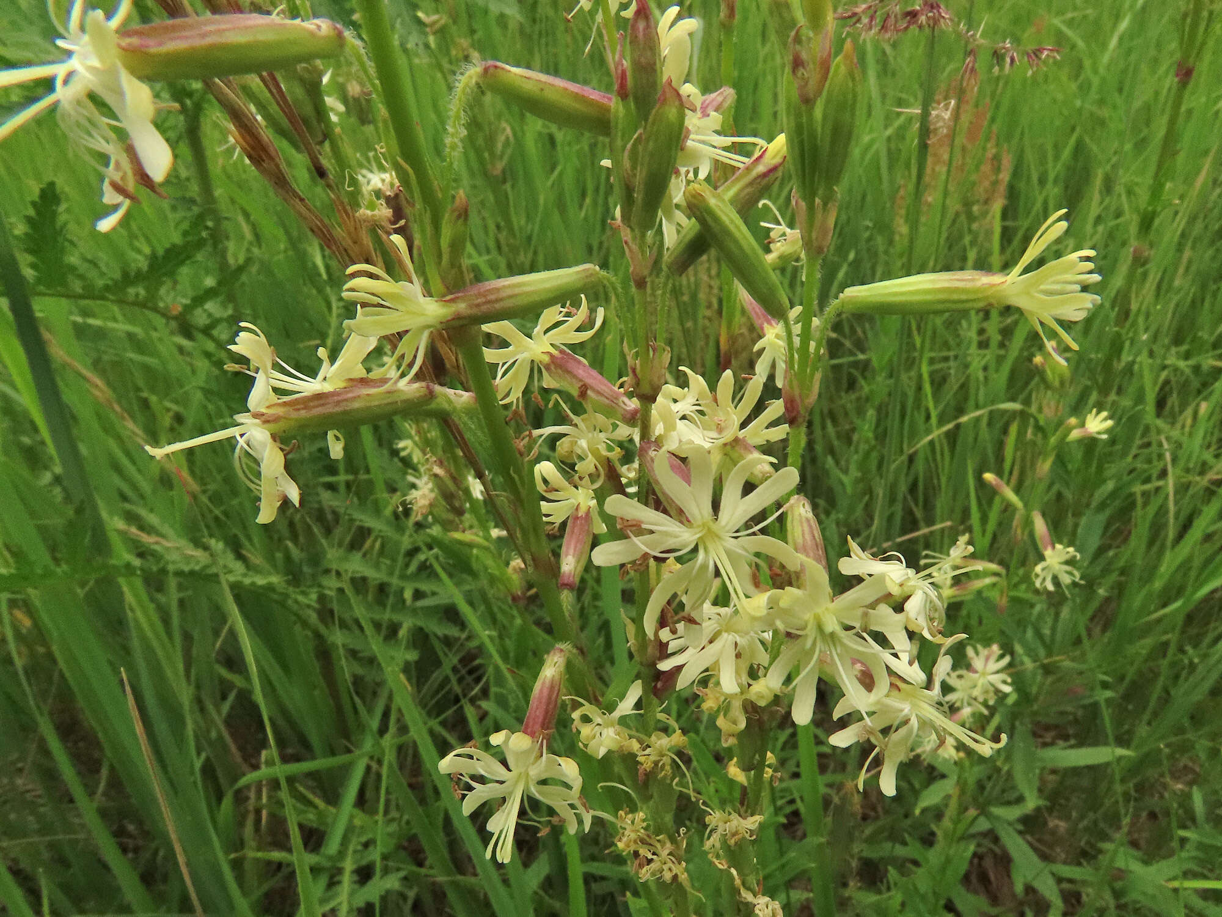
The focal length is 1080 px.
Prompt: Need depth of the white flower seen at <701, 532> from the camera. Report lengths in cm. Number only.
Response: 11.2

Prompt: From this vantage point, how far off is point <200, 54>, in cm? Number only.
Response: 10.1

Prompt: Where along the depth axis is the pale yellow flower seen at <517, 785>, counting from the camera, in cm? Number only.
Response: 12.2

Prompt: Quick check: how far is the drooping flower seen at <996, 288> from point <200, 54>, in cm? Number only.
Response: 8.9

